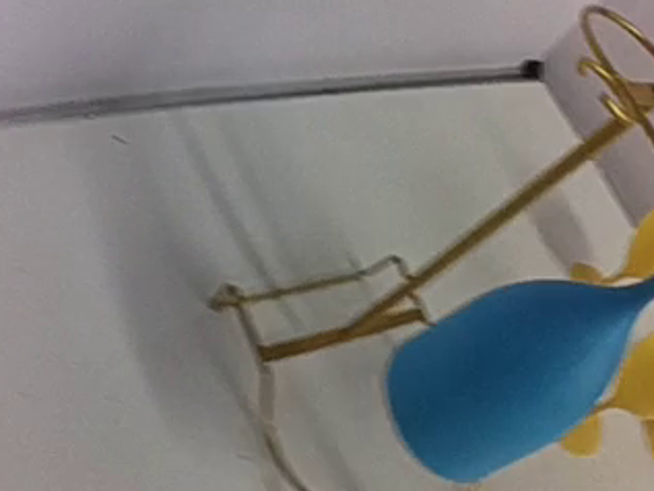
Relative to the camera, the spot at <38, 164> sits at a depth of 51.0 centimeters.
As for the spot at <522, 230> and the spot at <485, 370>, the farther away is the spot at <522, 230>.
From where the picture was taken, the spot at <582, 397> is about 28.5 centimeters away.
